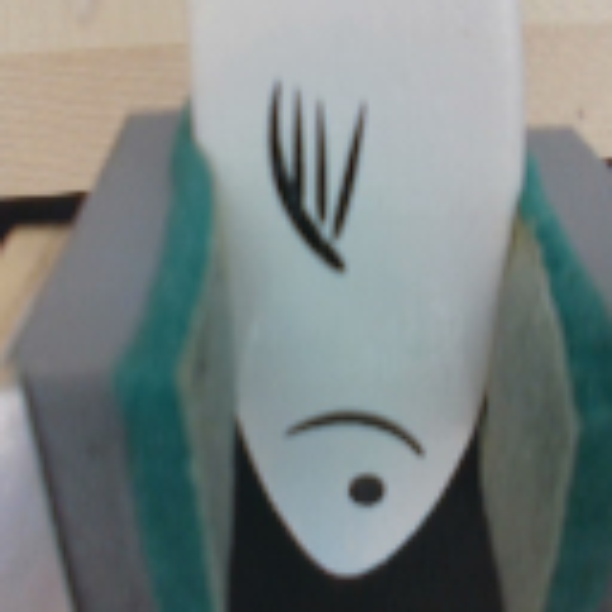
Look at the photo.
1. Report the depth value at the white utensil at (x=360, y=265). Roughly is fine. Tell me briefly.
Roughly 3 inches from the viewpoint.
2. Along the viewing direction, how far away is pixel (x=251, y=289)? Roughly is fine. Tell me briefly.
It's about 3 inches away.
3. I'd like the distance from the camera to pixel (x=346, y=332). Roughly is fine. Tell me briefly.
About 3 inches from the camera.
